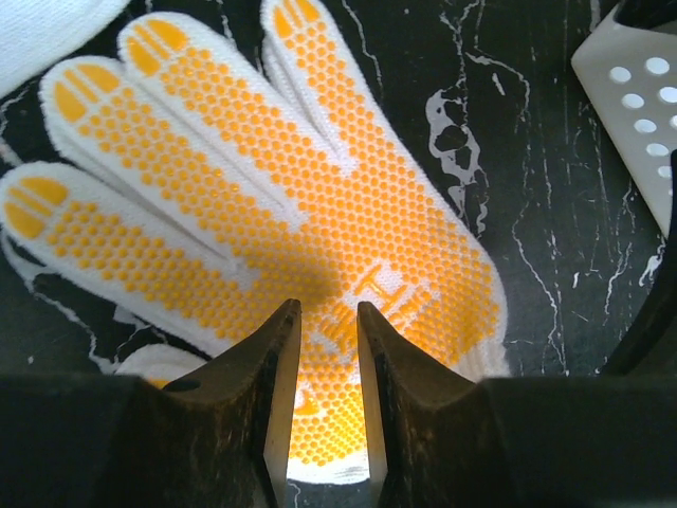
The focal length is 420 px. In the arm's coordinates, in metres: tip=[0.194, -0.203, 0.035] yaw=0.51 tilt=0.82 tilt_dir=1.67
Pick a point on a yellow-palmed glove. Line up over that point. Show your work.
Yellow-palmed glove: at (234, 196)
Where the gripper would land: (316, 302)
Gap right in the picture ≈ -0.030 m
Gap up in the picture ≈ 0.041 m
Picture right, in the arm's axes = (cos(yaw), sin(yaw)) = (cos(0.51), sin(0.51)) = (0.873, 0.488)
Picture up, in the arm's axes = (-sin(yaw), cos(yaw)) = (-0.488, 0.873)
Move = gap right × picture right + gap up × picture up = -0.030 × (0.873, 0.488) + 0.041 × (-0.488, 0.873) = (-0.046, 0.021) m
Goal = tip + move = (0.194, -0.203) + (-0.046, 0.021) = (0.148, -0.182) m
Distance to move = √((-0.046)² + 0.021²) = 0.051 m
Lined up before the move (within 0.02 m)? 0.051 ≥ 0.02, so no
